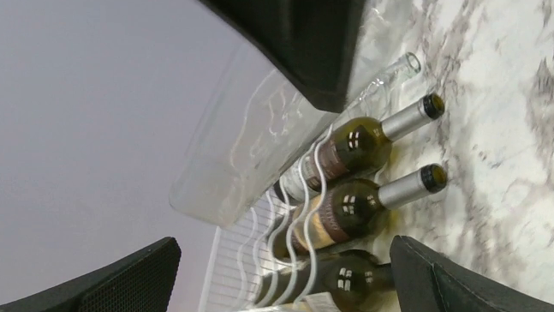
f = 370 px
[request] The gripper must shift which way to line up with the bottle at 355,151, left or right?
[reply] Right
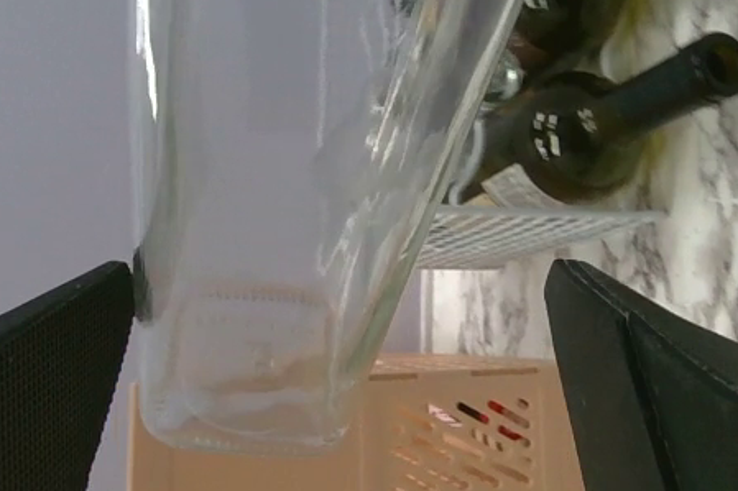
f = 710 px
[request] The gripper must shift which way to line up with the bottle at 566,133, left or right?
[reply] Right
